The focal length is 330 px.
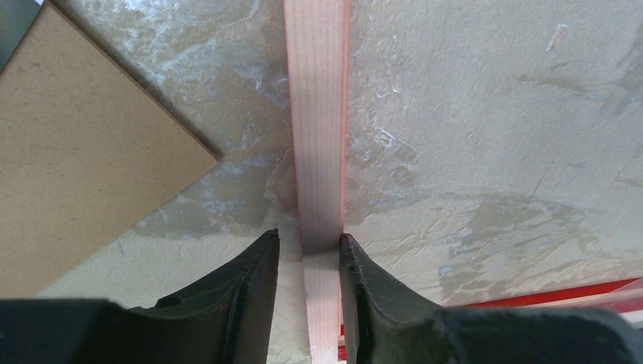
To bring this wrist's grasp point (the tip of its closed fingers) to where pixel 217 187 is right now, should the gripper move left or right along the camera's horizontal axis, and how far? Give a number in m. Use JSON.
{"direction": "left", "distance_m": 0.037}

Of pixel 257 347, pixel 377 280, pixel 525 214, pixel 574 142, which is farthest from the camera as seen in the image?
pixel 525 214

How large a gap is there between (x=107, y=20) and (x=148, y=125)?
1.33 inches

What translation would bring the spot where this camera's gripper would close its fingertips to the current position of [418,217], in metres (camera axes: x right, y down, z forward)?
(0.054, -0.008, 0.014)

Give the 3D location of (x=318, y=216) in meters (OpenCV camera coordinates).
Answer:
(-0.004, 0.013, 0.135)

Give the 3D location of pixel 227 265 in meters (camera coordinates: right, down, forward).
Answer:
(-0.031, 0.025, 0.101)

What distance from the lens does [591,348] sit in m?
0.031

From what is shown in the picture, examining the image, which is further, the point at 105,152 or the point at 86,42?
the point at 105,152

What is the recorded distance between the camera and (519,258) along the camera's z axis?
19.7cm

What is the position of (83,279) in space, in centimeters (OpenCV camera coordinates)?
(-11.5, 4.5, 15.2)

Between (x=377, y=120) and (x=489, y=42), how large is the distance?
0.157ft

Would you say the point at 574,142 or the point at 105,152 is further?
the point at 574,142

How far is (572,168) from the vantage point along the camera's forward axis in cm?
15.9

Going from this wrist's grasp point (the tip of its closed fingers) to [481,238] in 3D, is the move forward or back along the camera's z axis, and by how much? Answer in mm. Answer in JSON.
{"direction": "forward", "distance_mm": 32}

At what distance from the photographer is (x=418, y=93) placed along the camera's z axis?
4.86 inches

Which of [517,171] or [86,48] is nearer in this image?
[86,48]

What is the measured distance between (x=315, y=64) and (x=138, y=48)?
55 millimetres

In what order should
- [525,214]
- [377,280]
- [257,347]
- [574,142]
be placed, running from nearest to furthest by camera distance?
[377,280] → [257,347] → [574,142] → [525,214]

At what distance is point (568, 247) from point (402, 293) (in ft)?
0.574

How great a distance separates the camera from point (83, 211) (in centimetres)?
12.9

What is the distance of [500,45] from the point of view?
0.385 feet

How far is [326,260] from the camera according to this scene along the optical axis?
0.151 metres

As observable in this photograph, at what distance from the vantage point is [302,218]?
0.448 feet

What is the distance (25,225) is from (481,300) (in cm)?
24.9

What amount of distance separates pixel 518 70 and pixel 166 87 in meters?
0.129

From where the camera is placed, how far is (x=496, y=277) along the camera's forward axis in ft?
0.673

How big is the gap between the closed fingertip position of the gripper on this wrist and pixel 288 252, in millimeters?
20
